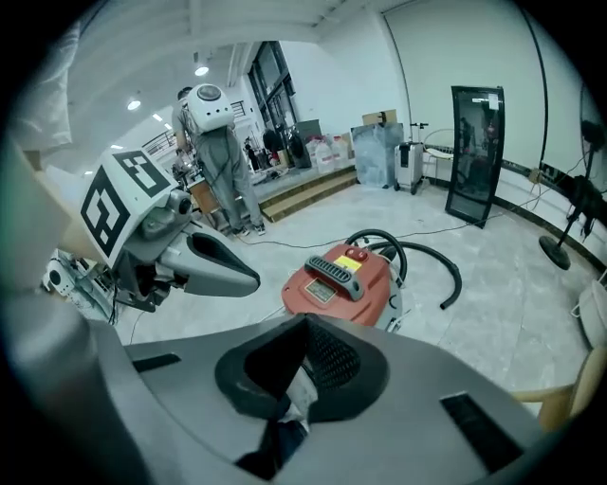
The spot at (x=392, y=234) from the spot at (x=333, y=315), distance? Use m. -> around 0.989 m
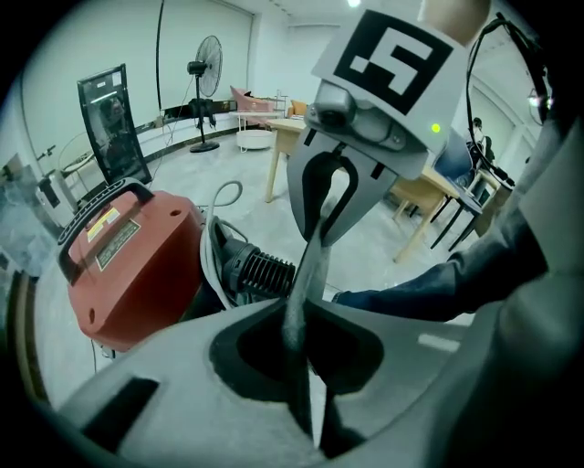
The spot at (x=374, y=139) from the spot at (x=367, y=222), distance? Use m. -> around 0.874 m
